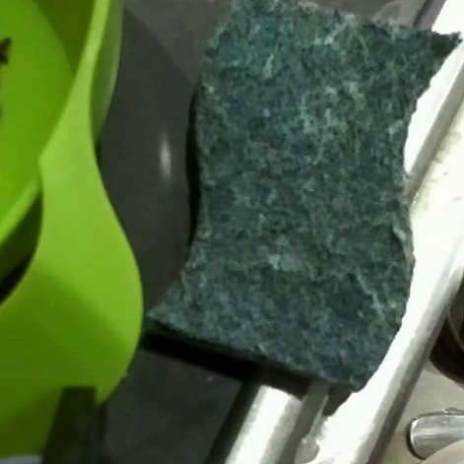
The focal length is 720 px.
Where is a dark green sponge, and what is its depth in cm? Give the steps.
Location: (287, 295)
Edge pixels: (199, 167), (406, 211)
Span in pixels = sqrt((406 - 199)**2 + (211 - 167)**2) = 212 px
Physical span ~ 6.2 cm
Depth = focal length * physical span / span in pixels = 720 * 6.2 / 212 = 21.1 cm
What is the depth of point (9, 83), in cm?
22.8
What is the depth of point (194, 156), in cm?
23.4
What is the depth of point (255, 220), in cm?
21.4
